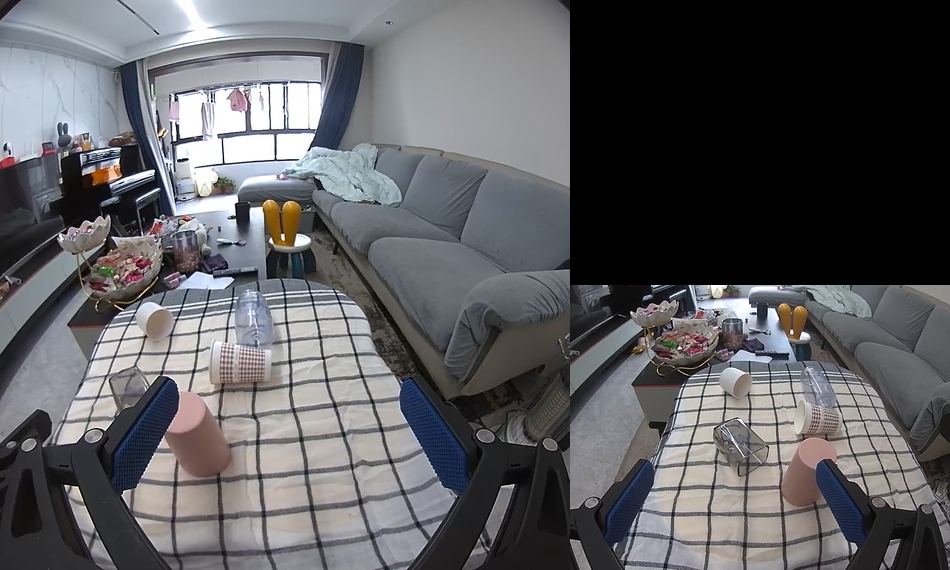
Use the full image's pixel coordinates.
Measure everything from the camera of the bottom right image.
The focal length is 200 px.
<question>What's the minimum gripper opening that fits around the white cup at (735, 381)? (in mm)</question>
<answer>Around 86 mm across.</answer>
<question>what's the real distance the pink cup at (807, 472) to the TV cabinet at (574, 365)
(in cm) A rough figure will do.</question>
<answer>It's about 164 cm.</answer>
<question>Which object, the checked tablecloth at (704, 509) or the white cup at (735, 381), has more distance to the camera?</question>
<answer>The white cup is the farther one.</answer>
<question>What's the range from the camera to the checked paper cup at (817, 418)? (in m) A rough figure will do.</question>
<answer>Roughly 0.37 m.</answer>
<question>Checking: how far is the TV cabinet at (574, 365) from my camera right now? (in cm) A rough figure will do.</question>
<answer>That's 114 cm.</answer>
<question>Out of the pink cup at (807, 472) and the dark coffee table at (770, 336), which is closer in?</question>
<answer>The pink cup, I think.</answer>
